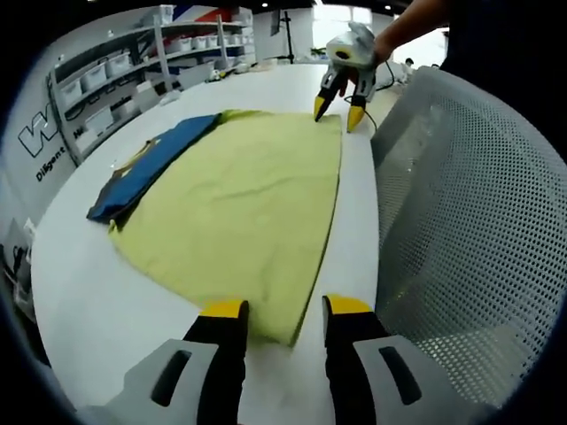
distance camera to pixel (207,102):
0.539 m
less depth (pixel (337,133) vs pixel (364,244)):
Pixel (364,244)
camera depth of pixel (159,166):
0.251 m
pixel (162,76)-pixel (159,298) closer to camera:
Pixel (159,298)
camera-to-pixel (244,96) distance:
0.523 m
